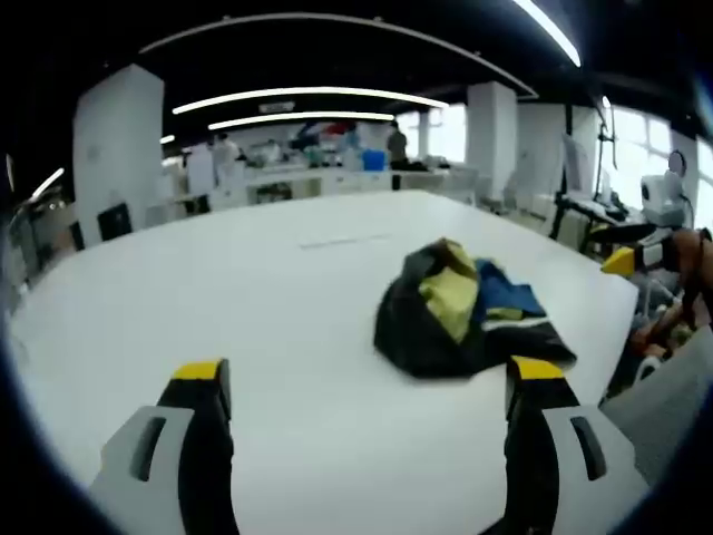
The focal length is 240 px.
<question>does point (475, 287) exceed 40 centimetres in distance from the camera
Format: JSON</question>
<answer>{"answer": false}</answer>
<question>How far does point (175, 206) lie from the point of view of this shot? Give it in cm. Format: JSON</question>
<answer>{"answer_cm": 205}</answer>
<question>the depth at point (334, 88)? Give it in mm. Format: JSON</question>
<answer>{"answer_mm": 3970}</answer>
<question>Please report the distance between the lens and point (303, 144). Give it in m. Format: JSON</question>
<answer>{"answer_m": 5.38}</answer>
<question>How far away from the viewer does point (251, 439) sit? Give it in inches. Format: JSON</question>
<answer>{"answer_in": 6}</answer>
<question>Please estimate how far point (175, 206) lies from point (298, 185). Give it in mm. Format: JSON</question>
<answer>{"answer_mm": 2695}</answer>
